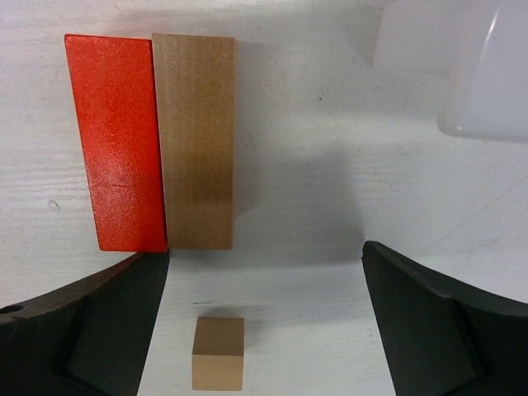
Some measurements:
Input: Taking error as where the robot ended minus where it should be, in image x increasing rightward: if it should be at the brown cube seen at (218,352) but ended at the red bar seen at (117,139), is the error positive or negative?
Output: negative
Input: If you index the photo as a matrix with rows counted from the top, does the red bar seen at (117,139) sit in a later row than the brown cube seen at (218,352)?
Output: no
